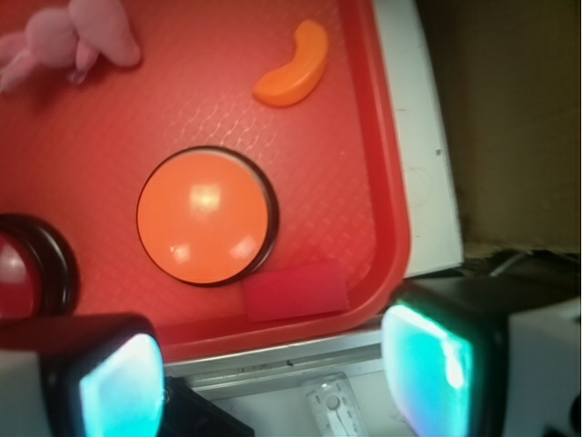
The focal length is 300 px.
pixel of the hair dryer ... Not in frame.
button (x, y) ... (x=205, y=217)
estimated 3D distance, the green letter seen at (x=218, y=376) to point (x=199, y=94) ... Can't see any green letter.
camera range to point (x=328, y=94) ... 21 cm.
red block position in the image ... (x=296, y=291)
point (x=18, y=137) depth (from camera) ... 19 cm.
